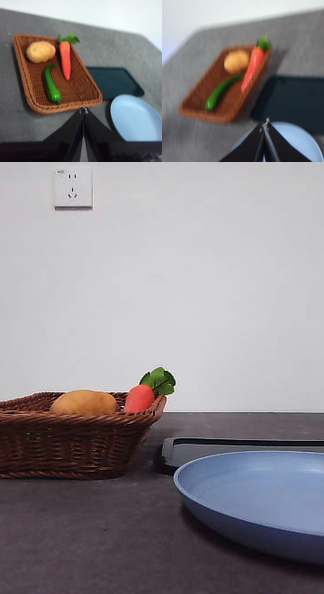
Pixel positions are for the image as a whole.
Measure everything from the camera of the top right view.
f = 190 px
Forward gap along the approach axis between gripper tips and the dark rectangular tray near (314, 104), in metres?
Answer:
0.303 m
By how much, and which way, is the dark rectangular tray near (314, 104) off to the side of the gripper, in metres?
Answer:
right by 0.116 m
